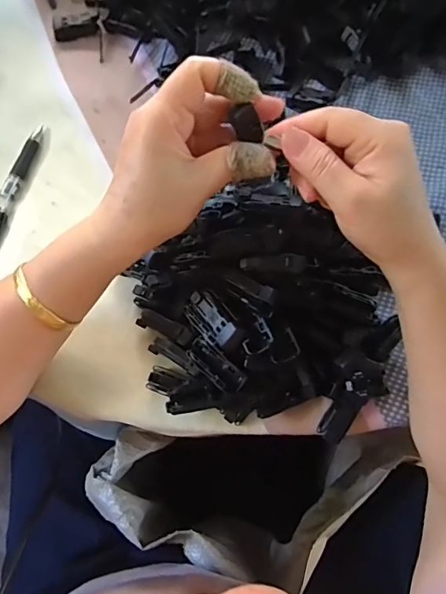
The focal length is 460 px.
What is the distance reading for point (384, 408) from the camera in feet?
1.141

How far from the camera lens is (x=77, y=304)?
0.304 metres

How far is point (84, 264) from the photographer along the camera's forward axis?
0.931 ft

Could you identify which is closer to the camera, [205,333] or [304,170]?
[304,170]

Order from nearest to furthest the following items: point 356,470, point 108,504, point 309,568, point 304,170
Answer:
point 304,170, point 309,568, point 108,504, point 356,470

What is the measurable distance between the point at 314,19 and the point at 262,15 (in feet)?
0.184

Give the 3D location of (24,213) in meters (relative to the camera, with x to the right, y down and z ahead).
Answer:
(-0.174, -0.072, 0.404)

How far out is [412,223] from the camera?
10.28 inches

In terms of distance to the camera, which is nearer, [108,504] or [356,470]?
[108,504]

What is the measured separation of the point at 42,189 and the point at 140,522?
1.197 feet

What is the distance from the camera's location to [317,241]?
343 mm

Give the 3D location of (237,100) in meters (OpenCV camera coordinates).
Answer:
(0.008, -0.108, 0.261)

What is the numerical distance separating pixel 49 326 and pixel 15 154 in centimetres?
20.4

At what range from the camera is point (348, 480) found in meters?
0.531

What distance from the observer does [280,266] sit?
0.315 meters

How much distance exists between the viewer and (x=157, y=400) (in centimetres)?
35.0

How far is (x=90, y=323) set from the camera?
0.371m

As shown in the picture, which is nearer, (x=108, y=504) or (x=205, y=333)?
(x=205, y=333)

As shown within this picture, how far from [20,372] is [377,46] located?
1.355 feet

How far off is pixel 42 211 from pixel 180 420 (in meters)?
0.220

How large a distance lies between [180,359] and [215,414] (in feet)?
0.161

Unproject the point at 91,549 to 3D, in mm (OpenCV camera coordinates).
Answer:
(-148, 284, 491)

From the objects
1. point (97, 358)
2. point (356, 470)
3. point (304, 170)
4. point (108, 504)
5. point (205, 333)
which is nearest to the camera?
point (304, 170)
